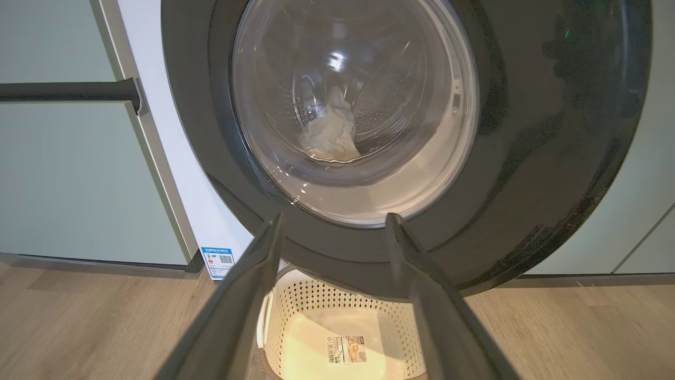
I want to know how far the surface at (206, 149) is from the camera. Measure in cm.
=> roughly 40.5 centimetres
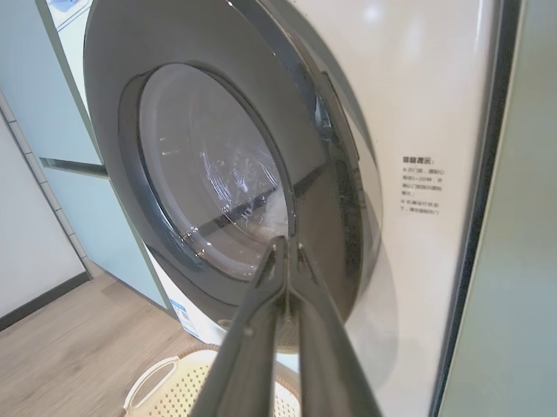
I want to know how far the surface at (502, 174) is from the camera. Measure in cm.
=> roughly 18.5 centimetres
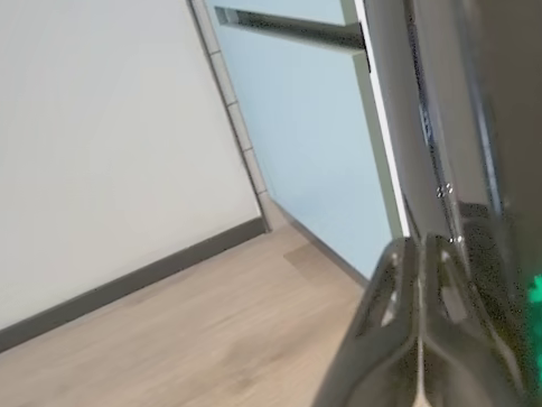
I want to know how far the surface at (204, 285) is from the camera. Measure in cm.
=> roughly 127.3 centimetres
